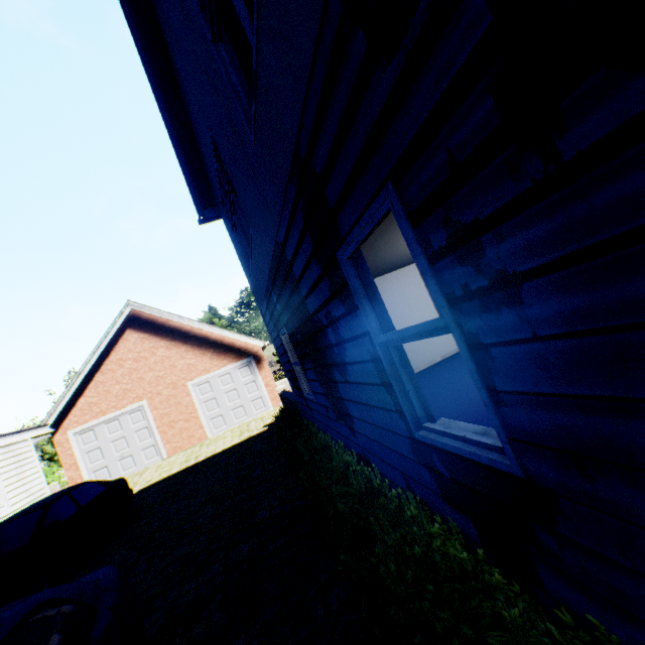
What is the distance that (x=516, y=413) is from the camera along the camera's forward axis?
4.74 feet

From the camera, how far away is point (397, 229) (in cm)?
541

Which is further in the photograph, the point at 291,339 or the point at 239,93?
the point at 291,339

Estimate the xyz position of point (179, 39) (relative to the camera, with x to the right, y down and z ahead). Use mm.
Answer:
(-2378, -4715, 5379)

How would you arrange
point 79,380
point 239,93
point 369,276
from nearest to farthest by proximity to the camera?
point 369,276, point 239,93, point 79,380

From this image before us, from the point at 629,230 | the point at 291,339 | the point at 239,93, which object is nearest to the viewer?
the point at 629,230

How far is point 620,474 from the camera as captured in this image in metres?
1.10

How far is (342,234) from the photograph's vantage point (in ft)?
7.92

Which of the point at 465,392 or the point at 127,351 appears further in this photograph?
the point at 127,351

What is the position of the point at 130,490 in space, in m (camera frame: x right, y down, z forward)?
(-5.73, 5.00, 9.62)

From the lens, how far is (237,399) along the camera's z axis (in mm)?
16859

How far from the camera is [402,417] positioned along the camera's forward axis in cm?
265

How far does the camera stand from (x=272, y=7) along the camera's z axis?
2.11m

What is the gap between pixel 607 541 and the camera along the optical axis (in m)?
1.25

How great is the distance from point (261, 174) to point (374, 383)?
9.06 ft

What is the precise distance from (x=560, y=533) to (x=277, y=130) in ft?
10.9

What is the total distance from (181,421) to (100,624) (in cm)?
1470

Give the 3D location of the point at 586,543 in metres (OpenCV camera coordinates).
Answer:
(1.11, 0.93, 1.35)

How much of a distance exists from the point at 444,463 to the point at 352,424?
2142mm

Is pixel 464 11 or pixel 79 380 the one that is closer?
pixel 464 11

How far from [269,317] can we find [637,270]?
7545 millimetres

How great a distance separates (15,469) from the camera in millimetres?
11773

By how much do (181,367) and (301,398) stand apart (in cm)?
1067
